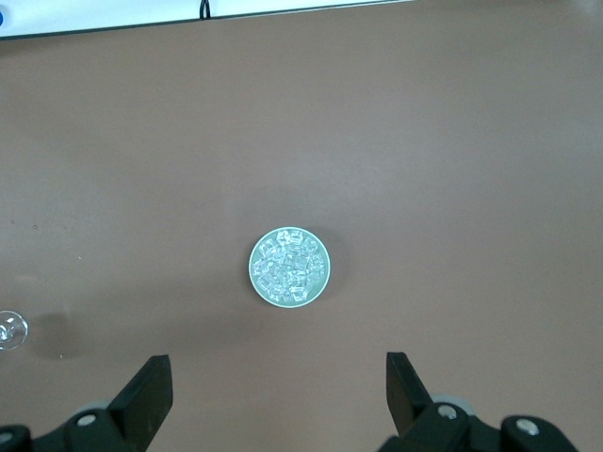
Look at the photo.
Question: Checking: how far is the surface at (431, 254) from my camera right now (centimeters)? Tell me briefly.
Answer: The depth is 66.1 centimeters.

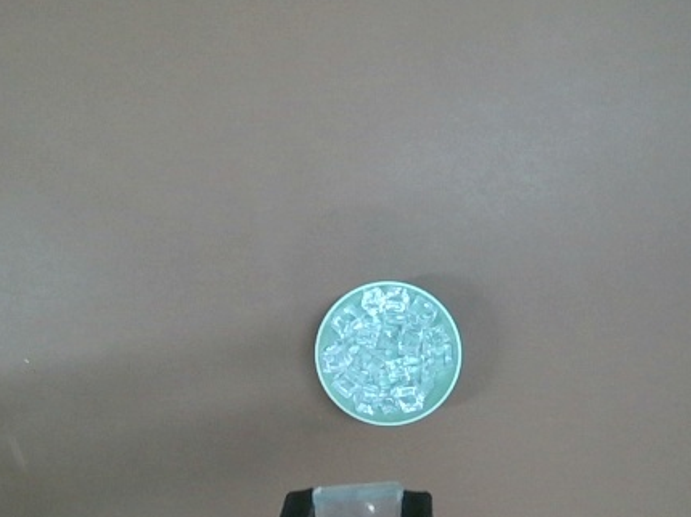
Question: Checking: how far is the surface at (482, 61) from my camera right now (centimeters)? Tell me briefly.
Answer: The depth is 59.6 centimeters.

